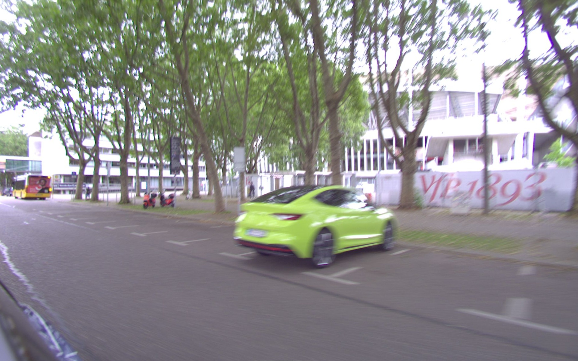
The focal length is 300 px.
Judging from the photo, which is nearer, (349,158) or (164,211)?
(164,211)

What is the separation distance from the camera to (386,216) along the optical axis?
7.49 metres

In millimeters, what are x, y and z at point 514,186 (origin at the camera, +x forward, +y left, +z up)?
(18459, -14122, -456)

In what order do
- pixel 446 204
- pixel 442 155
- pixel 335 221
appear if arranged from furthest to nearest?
pixel 442 155 → pixel 446 204 → pixel 335 221

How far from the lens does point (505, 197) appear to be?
1866 cm

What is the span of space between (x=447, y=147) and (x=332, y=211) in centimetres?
6073

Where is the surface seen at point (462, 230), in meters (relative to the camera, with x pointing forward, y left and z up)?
(10.93, -6.49, -1.80)

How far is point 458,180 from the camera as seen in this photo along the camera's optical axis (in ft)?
67.1

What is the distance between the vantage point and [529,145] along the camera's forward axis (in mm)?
60765

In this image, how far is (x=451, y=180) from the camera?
20.8 meters

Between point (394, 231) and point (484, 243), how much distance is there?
2973 mm

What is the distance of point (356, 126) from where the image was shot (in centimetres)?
5409

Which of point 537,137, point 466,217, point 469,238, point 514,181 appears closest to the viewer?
point 469,238

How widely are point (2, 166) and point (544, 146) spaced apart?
12117cm

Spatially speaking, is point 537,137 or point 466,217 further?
point 537,137

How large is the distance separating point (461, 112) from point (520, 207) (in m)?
60.5

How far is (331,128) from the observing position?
1120 cm

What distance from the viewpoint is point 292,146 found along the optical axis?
175 feet

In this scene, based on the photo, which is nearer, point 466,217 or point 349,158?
point 466,217

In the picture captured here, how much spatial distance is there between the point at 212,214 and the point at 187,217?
1445 millimetres

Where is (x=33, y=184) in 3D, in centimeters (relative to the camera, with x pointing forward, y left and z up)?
(3641, 3043, -62)

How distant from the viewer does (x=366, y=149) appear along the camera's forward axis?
75.4 metres

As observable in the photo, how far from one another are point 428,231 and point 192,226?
9360 mm
